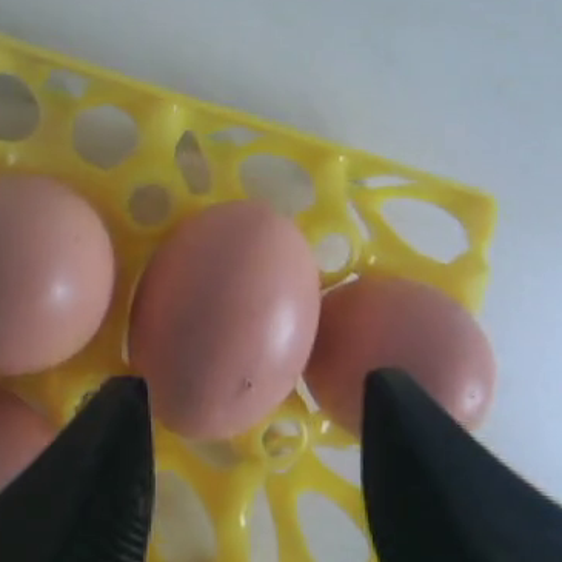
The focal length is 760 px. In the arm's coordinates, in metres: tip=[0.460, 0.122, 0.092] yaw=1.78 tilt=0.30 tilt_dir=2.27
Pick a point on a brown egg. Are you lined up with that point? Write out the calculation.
Brown egg: pixel (225, 310)
Where the gripper would land: (207, 352)
Error right in the image: about 0.004 m
Error up in the image: about 0.008 m
Image right, in the arm's axes = (cos(yaw), sin(yaw)) = (cos(1.78), sin(1.78)) = (-0.208, 0.978)
Image up, in the arm's axes = (-sin(yaw), cos(yaw)) = (-0.978, -0.208)
Move = error right * image right + error up * image up = 0.004 * (-0.208, 0.978) + 0.008 * (-0.978, -0.208) = (-0.009, 0.002) m
Target = tip + move = (0.460, 0.122) + (-0.009, 0.002) = (0.451, 0.124) m
Distance to move = sqrt((-0.009)^2 + 0.002^2) = 0.009 m
Lined up (within 0.02 m)? 0.009 < 0.02, so yes
